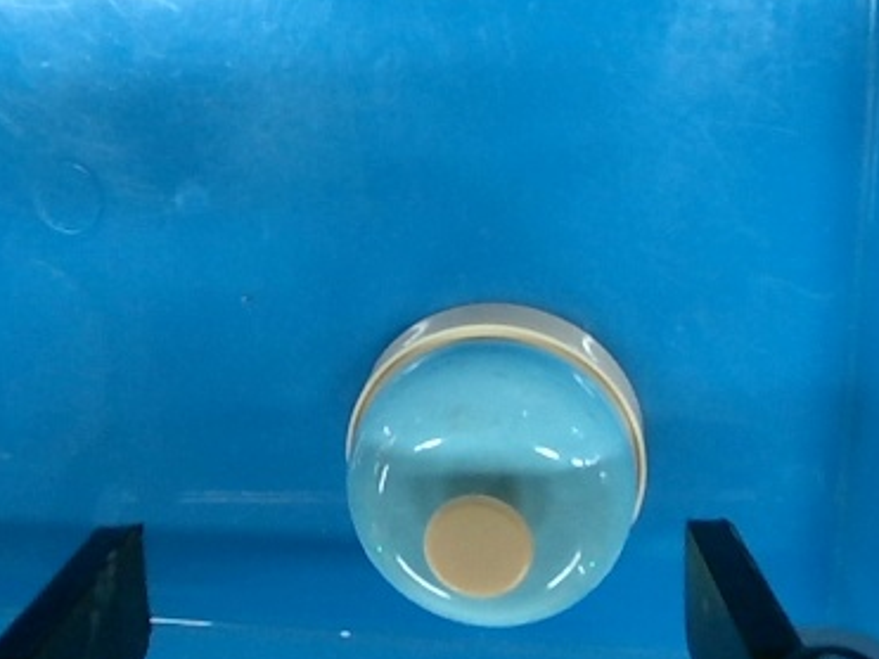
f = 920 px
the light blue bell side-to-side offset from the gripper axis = right by 0.6 in
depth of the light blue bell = 6.7 in
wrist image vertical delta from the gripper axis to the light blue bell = up by 0.5 in
